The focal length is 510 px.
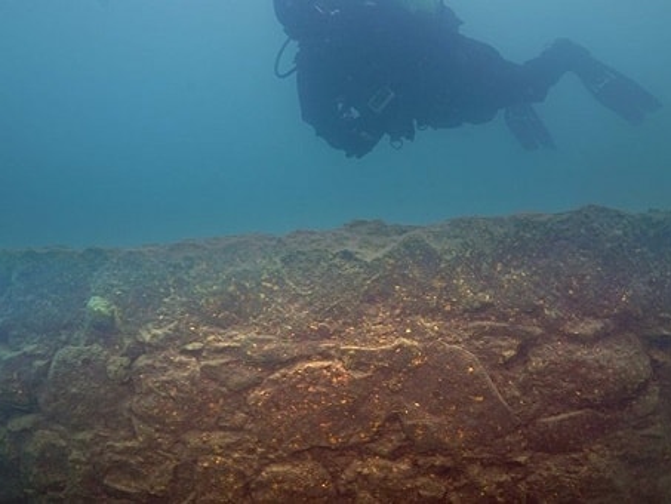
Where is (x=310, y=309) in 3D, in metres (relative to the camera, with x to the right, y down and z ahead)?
(-0.15, 0.34, 2.97)

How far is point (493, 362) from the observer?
2769 millimetres

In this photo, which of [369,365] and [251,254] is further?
[251,254]

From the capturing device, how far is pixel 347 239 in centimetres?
339

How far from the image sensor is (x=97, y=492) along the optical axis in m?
2.96

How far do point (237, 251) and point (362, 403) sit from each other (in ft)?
4.31

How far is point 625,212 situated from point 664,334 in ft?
2.50

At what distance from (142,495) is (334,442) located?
119cm

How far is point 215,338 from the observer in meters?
2.95

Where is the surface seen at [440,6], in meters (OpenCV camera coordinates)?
(1.15, -2.68, 5.59)

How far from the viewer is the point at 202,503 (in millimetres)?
2804

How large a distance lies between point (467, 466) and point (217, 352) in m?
1.50

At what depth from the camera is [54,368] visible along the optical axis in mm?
3112

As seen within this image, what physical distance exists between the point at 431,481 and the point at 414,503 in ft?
0.49

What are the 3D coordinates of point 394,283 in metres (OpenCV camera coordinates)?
(0.34, 0.19, 2.95)

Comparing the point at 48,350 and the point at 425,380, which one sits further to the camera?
the point at 48,350

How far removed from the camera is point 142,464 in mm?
2892

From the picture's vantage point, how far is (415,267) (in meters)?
2.97

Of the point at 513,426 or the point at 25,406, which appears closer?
the point at 513,426

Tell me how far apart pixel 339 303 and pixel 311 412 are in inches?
24.9

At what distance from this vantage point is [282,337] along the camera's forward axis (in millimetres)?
2896
